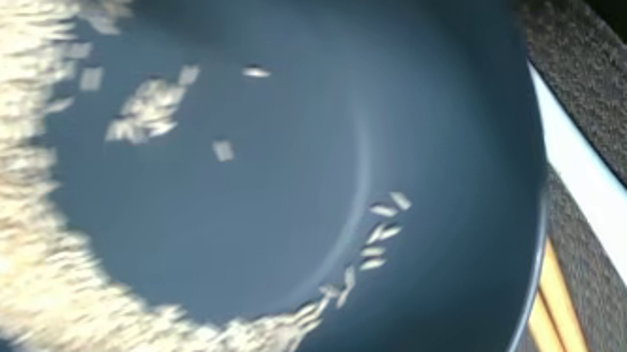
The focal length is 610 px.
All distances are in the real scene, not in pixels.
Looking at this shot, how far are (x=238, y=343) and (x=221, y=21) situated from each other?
97 mm

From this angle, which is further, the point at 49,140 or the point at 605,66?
the point at 49,140

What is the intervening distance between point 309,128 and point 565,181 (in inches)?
2.87

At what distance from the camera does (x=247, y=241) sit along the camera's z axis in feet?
0.603

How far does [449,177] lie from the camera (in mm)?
154

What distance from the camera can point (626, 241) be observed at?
0.166 metres

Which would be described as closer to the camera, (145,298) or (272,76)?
(272,76)

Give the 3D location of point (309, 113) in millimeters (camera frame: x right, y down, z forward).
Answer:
(0, -17, 167)

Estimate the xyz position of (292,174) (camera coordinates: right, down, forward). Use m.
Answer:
(-0.005, -0.001, 0.174)

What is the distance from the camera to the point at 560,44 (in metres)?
0.153

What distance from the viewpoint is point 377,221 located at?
0.173 meters

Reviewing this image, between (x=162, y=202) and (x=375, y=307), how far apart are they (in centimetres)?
6.8

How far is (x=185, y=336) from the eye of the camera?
19.6cm

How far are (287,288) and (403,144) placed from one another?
5.9 centimetres

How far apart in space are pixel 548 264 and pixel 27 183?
0.152 meters

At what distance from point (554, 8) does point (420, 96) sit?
42 millimetres

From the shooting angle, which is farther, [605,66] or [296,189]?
[296,189]

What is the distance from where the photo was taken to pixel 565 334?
18.0cm

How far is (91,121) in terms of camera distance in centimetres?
17.8

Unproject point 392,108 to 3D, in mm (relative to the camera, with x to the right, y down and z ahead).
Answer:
(21, -18, 159)

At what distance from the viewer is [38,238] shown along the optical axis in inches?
7.59
